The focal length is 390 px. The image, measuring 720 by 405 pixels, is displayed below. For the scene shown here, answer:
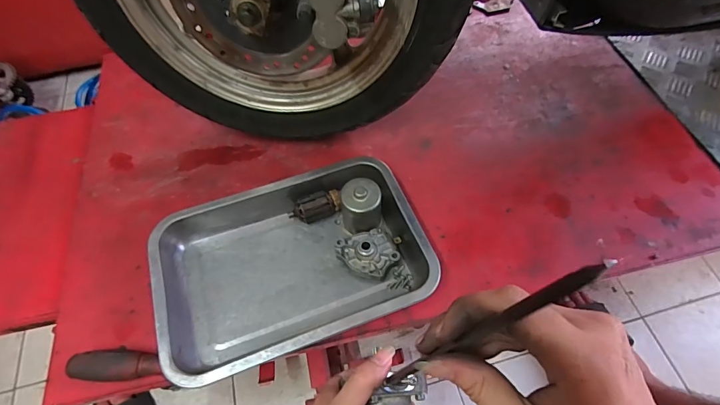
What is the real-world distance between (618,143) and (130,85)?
0.778 m

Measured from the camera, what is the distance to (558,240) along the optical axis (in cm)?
50.6

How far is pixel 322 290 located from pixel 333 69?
28.9 cm

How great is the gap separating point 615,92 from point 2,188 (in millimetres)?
965

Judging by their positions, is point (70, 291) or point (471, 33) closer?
point (70, 291)

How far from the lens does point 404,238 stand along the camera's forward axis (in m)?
0.495

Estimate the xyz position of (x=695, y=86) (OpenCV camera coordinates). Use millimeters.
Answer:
(543, -188, 635)

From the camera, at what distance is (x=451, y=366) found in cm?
20.6

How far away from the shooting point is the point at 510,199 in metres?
0.540

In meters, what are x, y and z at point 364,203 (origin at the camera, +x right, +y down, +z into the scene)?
(0.005, 0.002, 0.462)

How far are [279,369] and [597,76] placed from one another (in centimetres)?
76.9

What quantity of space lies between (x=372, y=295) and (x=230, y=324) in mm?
169

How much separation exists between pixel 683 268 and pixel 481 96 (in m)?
0.580

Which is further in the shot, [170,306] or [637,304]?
[637,304]

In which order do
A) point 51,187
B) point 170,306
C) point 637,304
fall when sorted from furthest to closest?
point 637,304 → point 51,187 → point 170,306

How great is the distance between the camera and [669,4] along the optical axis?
1.188ft

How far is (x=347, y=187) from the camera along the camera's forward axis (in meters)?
0.476

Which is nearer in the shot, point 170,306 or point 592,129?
point 170,306

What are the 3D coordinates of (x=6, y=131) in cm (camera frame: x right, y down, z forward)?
(-58.0, -11.7, 64.6)

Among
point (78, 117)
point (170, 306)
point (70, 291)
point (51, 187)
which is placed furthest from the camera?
point (78, 117)

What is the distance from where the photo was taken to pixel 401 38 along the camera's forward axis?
452 millimetres

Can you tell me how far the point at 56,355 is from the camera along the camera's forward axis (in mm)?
453

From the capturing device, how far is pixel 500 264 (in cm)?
49.2
